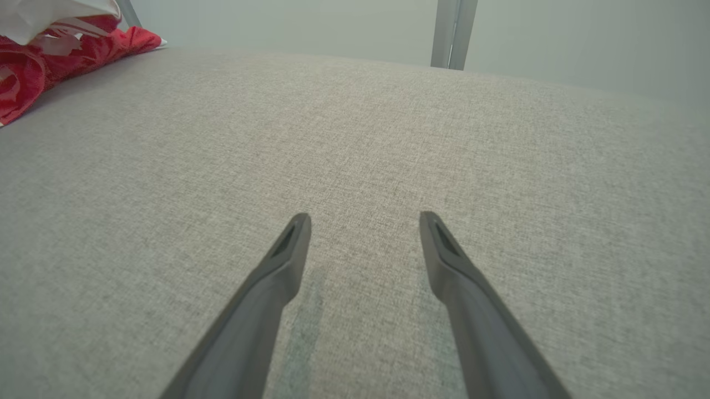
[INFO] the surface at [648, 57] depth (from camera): 435 mm
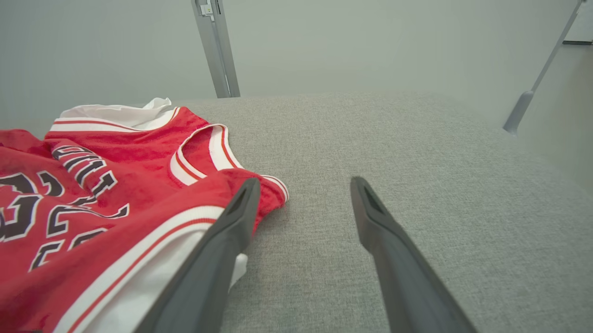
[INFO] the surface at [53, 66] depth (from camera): 639 mm
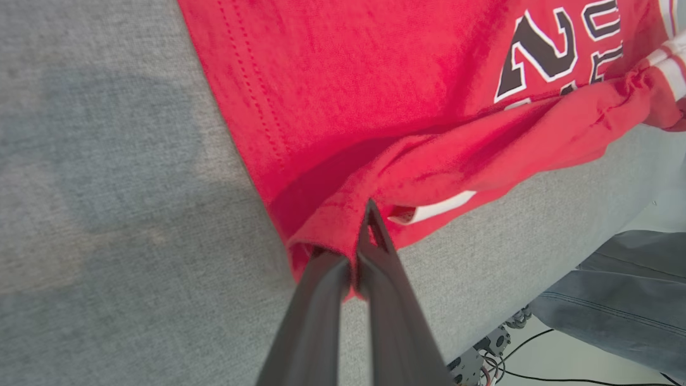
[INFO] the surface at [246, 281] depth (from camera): 129 mm
